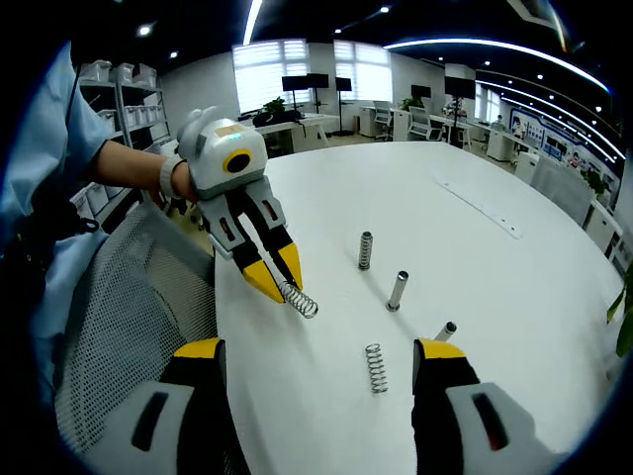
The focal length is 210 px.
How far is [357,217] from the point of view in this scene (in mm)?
401

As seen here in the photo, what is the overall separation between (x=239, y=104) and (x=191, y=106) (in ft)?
3.563

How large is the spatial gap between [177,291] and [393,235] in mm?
365

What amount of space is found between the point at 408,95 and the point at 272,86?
344.5cm

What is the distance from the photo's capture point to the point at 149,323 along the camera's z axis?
0.592 ft

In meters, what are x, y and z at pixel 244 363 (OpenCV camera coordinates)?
(-0.085, 0.133, 0.197)

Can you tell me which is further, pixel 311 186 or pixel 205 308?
pixel 311 186

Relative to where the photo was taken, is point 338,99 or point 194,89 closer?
point 194,89

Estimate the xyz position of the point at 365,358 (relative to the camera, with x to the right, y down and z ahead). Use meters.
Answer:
(0.048, 0.121, 0.197)

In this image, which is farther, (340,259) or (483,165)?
(483,165)

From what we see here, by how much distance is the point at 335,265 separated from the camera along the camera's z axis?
1.007ft

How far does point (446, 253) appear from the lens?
12.02 inches

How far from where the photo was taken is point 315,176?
57.7 cm

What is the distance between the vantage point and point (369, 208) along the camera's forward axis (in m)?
0.423

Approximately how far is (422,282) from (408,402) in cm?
16.5

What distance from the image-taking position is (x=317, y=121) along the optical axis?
199.5cm

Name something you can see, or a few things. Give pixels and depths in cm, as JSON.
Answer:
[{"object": "loose spring", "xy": [375, 367], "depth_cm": 18.6}]

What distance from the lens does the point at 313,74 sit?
10.806 feet
